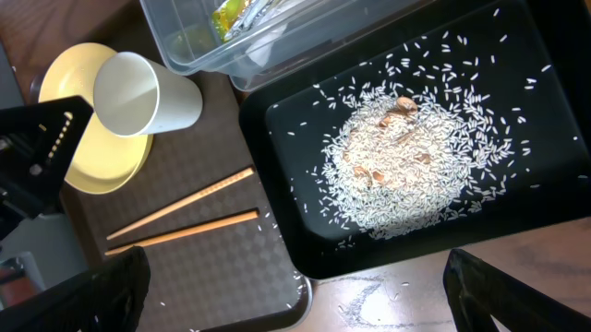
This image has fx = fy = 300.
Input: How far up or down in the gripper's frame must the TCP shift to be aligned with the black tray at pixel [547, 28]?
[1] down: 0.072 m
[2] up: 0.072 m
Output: [2] up: 0.072 m
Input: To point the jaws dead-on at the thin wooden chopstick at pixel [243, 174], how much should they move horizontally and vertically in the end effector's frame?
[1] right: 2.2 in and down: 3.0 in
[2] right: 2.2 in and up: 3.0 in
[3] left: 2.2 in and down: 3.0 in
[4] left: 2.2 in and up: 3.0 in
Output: [3] left: 2.2 in and down: 3.0 in
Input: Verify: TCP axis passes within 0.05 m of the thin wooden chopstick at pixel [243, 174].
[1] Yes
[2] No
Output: [2] No
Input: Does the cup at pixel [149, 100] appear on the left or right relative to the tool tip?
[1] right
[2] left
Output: [2] left
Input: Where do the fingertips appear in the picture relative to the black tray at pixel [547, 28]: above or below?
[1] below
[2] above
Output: [1] below
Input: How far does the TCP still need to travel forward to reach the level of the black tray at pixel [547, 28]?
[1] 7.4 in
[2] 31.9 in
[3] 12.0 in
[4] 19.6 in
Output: [1] 7.4 in
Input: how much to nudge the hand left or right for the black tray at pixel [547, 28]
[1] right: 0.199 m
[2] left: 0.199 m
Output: [1] right: 0.199 m
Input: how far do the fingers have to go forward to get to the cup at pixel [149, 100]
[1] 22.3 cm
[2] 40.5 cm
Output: [1] 22.3 cm
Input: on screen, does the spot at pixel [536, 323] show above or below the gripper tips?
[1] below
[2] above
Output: [1] below
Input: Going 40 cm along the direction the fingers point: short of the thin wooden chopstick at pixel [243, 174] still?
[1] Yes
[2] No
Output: [2] No
